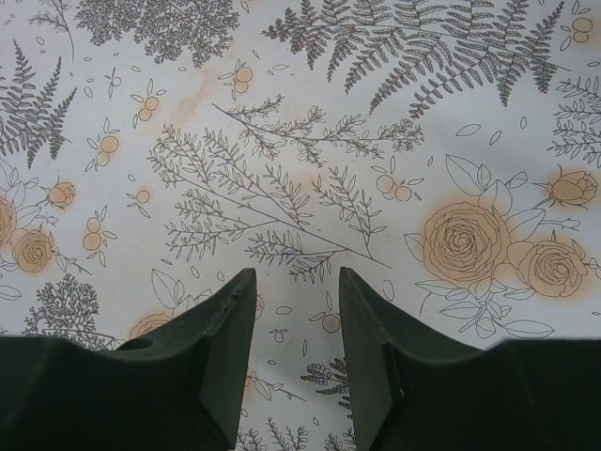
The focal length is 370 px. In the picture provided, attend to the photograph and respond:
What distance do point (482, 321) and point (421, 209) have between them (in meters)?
0.060

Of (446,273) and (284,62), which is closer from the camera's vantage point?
(446,273)

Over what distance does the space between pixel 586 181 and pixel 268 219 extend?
15.6 centimetres

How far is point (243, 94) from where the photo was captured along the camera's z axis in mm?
214

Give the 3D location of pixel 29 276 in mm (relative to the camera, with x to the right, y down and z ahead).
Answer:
(-169, 29, 227)

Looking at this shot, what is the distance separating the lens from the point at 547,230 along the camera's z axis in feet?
0.568

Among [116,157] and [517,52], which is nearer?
[517,52]

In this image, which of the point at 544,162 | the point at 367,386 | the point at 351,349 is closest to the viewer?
the point at 367,386

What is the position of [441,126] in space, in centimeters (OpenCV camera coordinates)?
(7.3, -5.3, 18.9)

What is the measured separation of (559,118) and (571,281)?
0.079 meters

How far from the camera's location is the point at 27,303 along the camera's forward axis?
0.224 metres

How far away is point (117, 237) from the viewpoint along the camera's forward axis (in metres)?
0.218

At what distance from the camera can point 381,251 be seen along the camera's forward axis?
0.187 m

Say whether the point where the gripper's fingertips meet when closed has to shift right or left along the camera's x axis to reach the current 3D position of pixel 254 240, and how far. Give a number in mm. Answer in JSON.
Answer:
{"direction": "left", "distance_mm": 24}

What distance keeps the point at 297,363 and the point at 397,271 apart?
69 mm

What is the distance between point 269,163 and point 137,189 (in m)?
0.082

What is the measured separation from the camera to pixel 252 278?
0.137 meters

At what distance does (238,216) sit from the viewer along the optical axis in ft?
0.671

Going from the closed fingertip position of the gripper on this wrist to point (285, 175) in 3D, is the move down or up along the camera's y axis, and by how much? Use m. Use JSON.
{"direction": "up", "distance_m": 0.049}

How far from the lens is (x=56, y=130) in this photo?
0.237 meters

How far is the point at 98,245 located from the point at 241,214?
0.092 metres

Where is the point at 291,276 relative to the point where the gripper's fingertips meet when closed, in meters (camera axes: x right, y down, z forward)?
(-0.003, 0.006, 0.045)

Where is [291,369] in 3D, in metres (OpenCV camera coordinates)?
(-0.005, 0.071, 0.188)

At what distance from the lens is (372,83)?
0.200 m

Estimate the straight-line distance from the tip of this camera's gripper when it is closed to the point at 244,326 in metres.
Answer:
0.036

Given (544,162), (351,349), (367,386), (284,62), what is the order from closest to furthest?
1. (367,386)
2. (351,349)
3. (544,162)
4. (284,62)

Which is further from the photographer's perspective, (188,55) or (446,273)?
(188,55)
